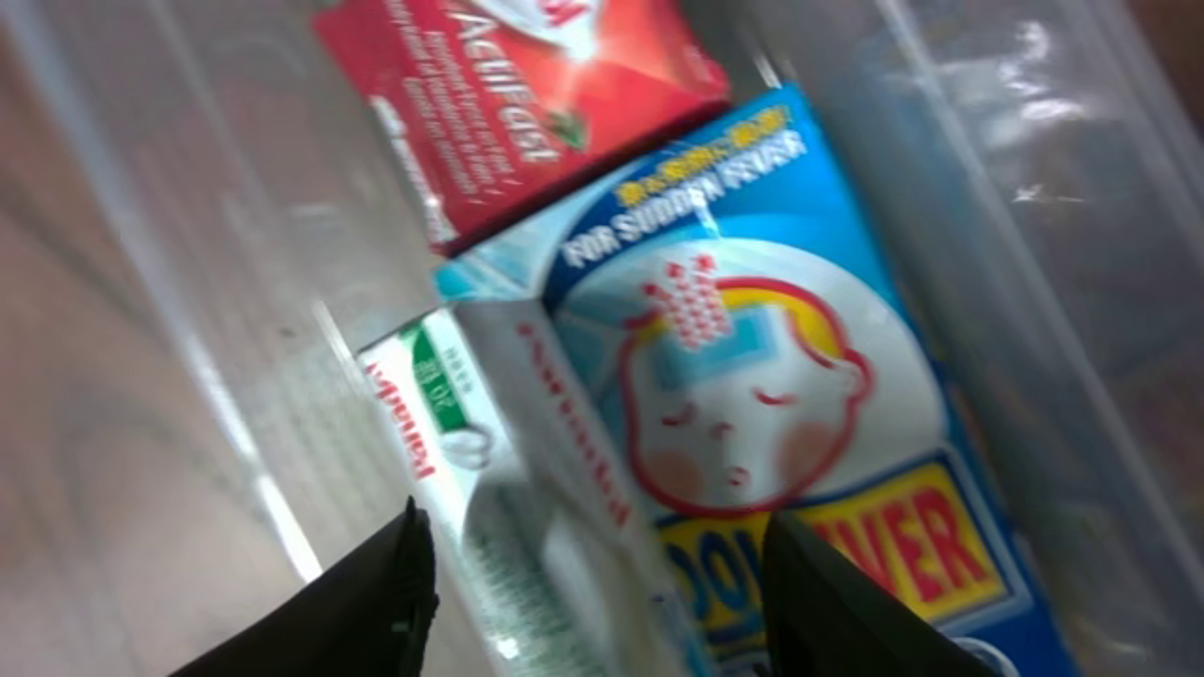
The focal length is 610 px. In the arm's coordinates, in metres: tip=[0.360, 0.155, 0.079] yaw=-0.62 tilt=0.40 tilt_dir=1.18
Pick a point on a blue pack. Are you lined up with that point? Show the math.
Blue pack: at (700, 266)
Spot straight below the gripper: (618, 468)
Error right in the image ≈ 0.020 m
Error up in the image ≈ 0.050 m
Image right, in the arm's axes = (cos(yaw), sin(yaw)) = (cos(-0.62), sin(-0.62)) = (0.814, -0.581)
Image up, in the arm's axes = (-sin(yaw), cos(yaw)) = (0.581, 0.814)
Move = error right × image right + error up × image up = 0.020 × (0.814, -0.581) + 0.050 × (0.581, 0.814) = (0.045, 0.029) m
Goal = tip + move = (0.360, 0.155) + (0.045, 0.029) = (0.405, 0.184) m
Distance to move = √(0.045² + 0.029²) = 0.054 m
Lined up (within 0.02 m)? 0.054 ≥ 0.02, so no
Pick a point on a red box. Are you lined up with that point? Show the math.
Red box: at (523, 91)
Spot straight below the gripper: (618, 468)
Error right in the image ≈ -0.022 m
Error up in the image ≈ 0.089 m
Image right, in the arm's axes = (cos(yaw), sin(yaw)) = (cos(-0.62), sin(-0.62)) = (0.814, -0.581)
Image up, in the arm's axes = (-sin(yaw), cos(yaw)) = (0.581, 0.814)
Move = error right × image right + error up × image up = -0.022 × (0.814, -0.581) + 0.089 × (0.581, 0.814) = (0.034, 0.085) m
Goal = tip + move = (0.360, 0.155) + (0.034, 0.085) = (0.394, 0.240) m
Distance to move = √(0.034² + 0.085²) = 0.092 m
Lined up (within 0.02 m)? 0.092 ≥ 0.02, so no
